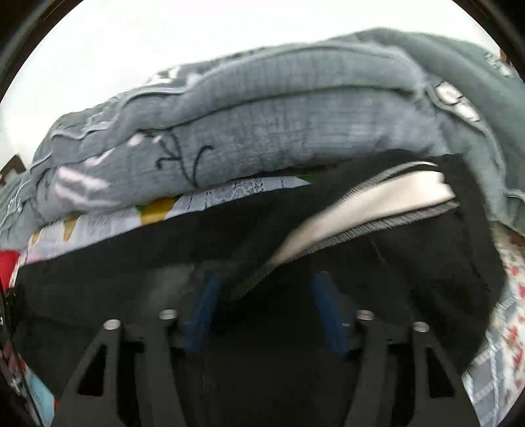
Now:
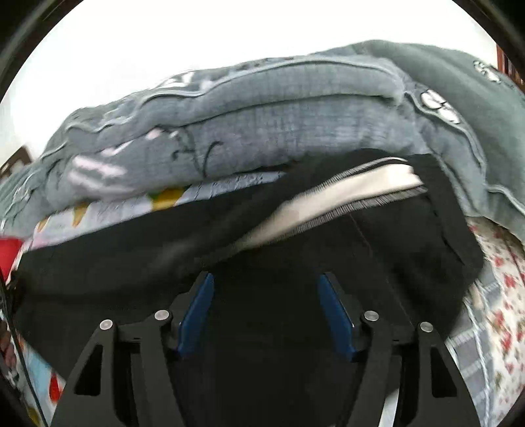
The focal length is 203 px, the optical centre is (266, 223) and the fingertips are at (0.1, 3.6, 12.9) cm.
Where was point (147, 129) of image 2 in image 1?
[129, 134]
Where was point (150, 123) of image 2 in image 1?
[132, 127]
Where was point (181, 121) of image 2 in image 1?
[165, 123]
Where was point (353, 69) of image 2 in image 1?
[367, 56]
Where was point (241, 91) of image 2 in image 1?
[234, 84]
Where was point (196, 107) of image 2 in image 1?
[181, 106]
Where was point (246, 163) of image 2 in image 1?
[243, 169]
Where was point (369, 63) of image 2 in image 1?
[383, 51]
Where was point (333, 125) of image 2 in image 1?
[346, 122]
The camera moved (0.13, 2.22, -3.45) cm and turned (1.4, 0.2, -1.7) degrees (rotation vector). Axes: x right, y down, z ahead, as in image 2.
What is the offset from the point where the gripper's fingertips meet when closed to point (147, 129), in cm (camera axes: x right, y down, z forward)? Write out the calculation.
Match in image 1: (129, 134)
Lens distortion: too large to triangulate
Depth ≈ 22.2 cm
Right of the camera ≈ -16.3 cm
Down from the camera ≈ -13.0 cm
Offset = (right, down, depth) - fingertips = (-16.3, -13.0, 22.2) - (0.1, 3.6, 12.9) = (-16.4, -16.6, 9.3) cm
If I closed now, would that point be between the fingertips? no
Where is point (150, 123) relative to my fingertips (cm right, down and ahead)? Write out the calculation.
Match in image 1: (132, 127)
Lens distortion: too large to triangulate
Depth ≈ 21.8 cm
Right of the camera ≈ -15.7 cm
Down from the camera ≈ -13.6 cm
Offset = (right, down, depth) - fingertips = (-15.7, -13.6, 21.8) - (0.1, 3.6, 12.9) = (-15.8, -17.2, 8.9) cm
If I closed now, would that point be between the fingertips? no
